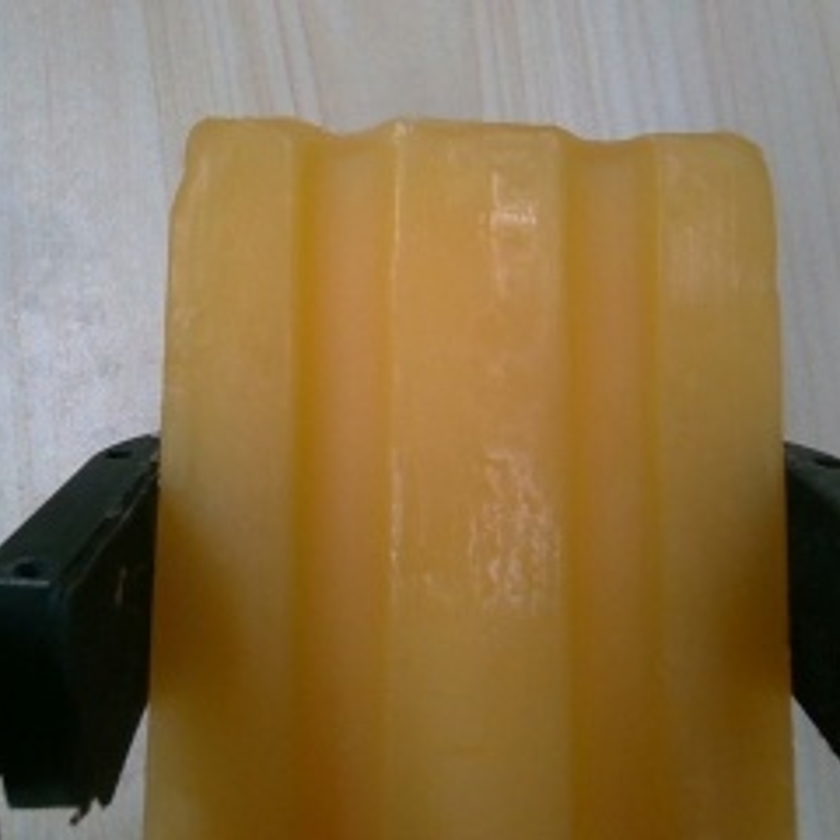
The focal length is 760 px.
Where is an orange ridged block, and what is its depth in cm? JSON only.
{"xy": [470, 593], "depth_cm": 7.6}
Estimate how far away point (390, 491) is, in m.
0.077
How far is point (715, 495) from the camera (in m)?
0.077
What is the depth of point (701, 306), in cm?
7.9
